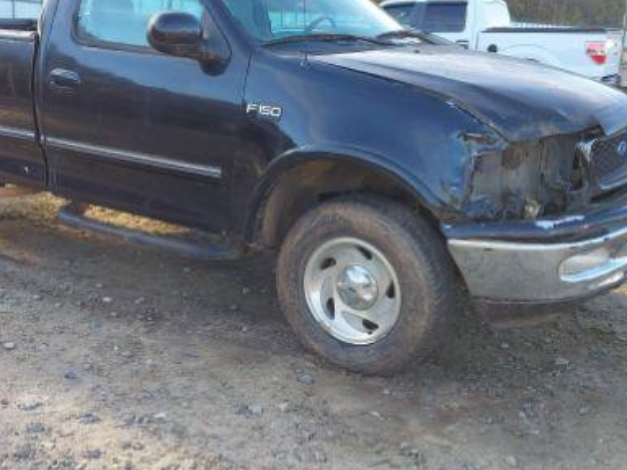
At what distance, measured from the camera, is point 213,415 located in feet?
11.9

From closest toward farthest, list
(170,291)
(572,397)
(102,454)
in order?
(102,454) < (572,397) < (170,291)

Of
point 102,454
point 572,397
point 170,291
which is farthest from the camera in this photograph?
point 170,291

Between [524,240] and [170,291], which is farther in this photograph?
[170,291]

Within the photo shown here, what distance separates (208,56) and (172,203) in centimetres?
81

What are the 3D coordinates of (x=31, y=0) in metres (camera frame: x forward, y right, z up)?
(29.02, -9.75, 8.11)

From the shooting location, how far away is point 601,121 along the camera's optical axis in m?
3.88

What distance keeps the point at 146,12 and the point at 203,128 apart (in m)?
0.81

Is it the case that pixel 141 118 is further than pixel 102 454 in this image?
Yes

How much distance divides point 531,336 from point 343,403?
1374mm

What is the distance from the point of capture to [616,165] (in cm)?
410

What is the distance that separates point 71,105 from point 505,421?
280 cm

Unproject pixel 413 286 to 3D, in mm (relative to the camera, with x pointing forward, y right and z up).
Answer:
(3717, 432, -221)

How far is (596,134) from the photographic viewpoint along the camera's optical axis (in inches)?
152

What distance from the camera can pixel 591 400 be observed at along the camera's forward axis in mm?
3930

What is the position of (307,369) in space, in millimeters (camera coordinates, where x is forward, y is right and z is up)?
(4091, -28, -639)

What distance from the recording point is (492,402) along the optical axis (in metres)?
3.88

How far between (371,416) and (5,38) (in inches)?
121

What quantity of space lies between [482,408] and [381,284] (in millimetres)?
695

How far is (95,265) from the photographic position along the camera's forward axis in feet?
18.0

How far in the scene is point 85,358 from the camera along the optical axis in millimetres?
4113

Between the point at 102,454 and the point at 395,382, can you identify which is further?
the point at 395,382

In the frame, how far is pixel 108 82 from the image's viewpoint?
4497 mm
